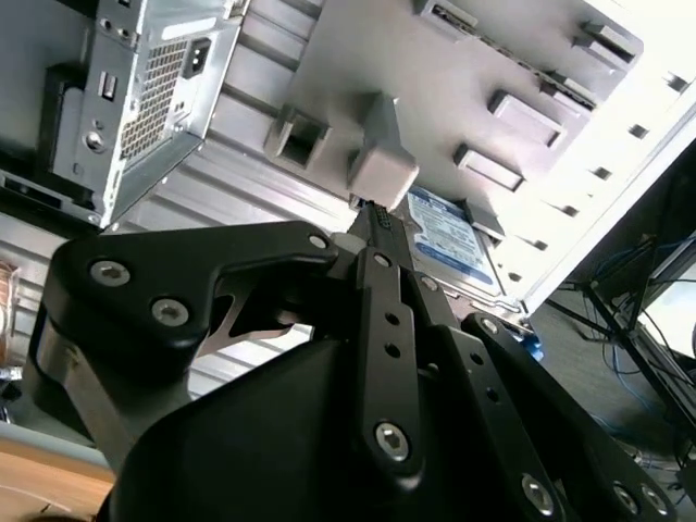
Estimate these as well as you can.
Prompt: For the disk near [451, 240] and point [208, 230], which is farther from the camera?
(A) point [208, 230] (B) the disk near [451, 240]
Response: B

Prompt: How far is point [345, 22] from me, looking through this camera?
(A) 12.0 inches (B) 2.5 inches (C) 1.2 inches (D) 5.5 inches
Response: A

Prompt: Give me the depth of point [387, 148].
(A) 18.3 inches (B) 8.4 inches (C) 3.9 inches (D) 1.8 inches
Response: B

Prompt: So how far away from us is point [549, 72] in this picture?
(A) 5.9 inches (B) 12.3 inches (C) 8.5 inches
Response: B

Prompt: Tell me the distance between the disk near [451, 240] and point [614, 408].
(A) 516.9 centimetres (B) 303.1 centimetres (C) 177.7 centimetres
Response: C

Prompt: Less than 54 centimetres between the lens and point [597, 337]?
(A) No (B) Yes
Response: A

